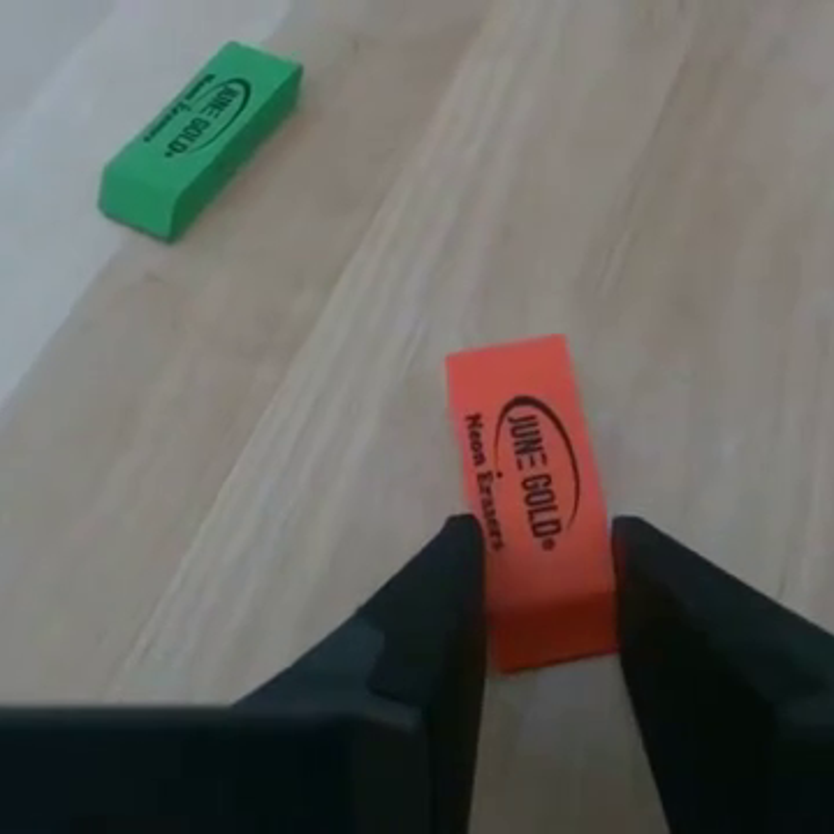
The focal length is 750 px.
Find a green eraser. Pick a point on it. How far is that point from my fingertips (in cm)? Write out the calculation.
Where the fingertips would meet: at (552, 555), depth ≈ 11.0 cm
Green eraser: at (202, 142), depth ≈ 14.5 cm
Forward = object depth - fingertip depth = 14.5 - 11.0 = 3.5 cm
Right of the fingertips ≈ -6.4 cm
Down from the fingertips ≈ -7.4 cm
Distance = sqrt(forward^2 + right^2 + down^2) = sqrt(3.5^2 + (-6.4)^2 + (-7.4)^2) = 10.4 cm
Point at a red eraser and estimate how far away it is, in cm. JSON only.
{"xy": [527, 492], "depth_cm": 10.9}
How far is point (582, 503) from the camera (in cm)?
10.7
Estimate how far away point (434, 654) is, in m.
0.067
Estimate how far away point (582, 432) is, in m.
0.112
